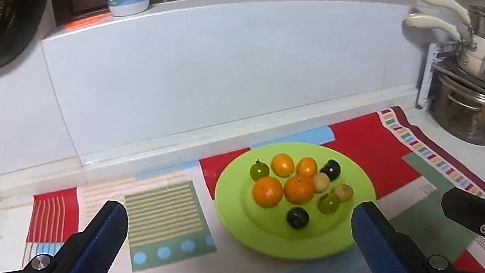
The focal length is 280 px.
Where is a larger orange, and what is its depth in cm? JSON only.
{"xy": [266, 189], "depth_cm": 34.7}
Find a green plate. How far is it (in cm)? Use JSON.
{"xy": [259, 228], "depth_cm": 32.1}
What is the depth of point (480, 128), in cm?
41.5
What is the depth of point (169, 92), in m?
0.39
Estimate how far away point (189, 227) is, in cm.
33.8
